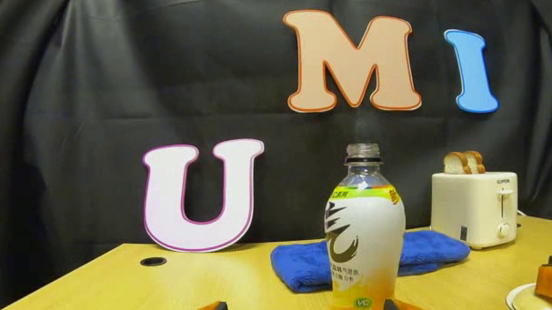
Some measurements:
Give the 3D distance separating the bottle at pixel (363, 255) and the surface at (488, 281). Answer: 32.2 cm.
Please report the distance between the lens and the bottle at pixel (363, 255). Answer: 19.1 cm.
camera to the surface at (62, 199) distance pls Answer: 58.8 cm.
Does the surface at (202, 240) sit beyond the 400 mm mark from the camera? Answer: Yes.
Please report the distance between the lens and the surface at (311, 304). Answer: 33.9 cm.
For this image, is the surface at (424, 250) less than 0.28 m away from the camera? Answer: No.
